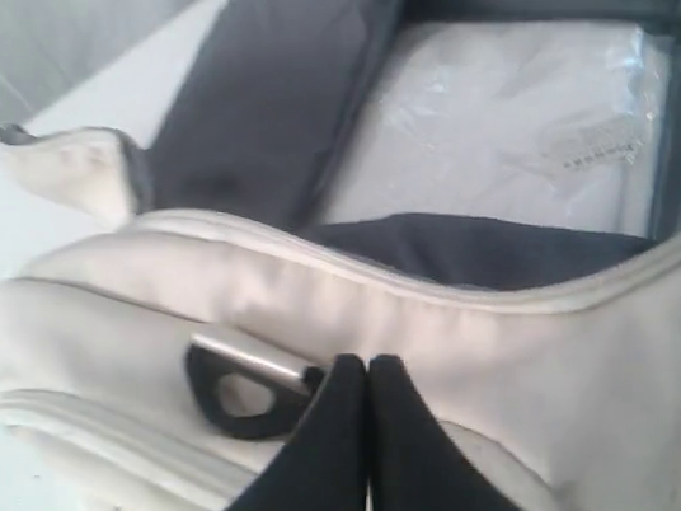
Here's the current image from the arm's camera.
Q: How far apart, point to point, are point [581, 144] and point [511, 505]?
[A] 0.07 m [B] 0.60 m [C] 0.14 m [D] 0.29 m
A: [D]
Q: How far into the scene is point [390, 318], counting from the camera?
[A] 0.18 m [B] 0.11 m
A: [A]
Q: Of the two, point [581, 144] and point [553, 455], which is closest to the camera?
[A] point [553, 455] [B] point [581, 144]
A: [A]
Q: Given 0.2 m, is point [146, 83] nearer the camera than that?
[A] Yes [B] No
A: [B]
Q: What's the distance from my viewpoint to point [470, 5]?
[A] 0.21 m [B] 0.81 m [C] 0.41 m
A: [C]
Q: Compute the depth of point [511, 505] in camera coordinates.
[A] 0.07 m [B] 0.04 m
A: [A]
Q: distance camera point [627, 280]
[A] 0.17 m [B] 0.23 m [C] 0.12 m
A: [A]
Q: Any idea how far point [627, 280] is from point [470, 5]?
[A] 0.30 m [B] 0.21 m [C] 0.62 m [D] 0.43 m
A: [A]
